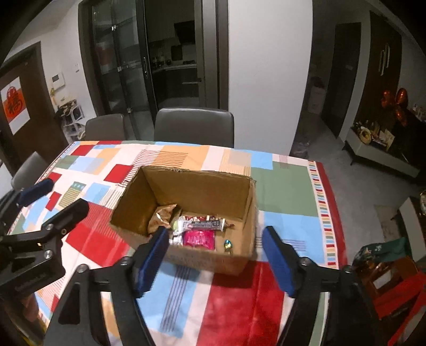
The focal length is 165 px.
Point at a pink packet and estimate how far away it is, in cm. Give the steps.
Pixel: (198, 239)
Edges: (182, 239), (215, 240)
Size in pixels = sqrt((215 - 182)^2 + (240 - 239)^2) = 33 px
True size ≈ 7.3 cm
Depth = focal length * true size / size in pixels = 165 * 7.3 / 33 = 36.5 cm
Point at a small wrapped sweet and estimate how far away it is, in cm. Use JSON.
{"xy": [228, 244], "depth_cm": 33.8}
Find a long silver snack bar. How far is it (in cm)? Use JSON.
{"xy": [201, 225], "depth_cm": 35.4}
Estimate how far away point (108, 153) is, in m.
0.64
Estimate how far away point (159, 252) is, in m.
0.10
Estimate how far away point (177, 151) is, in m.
0.61
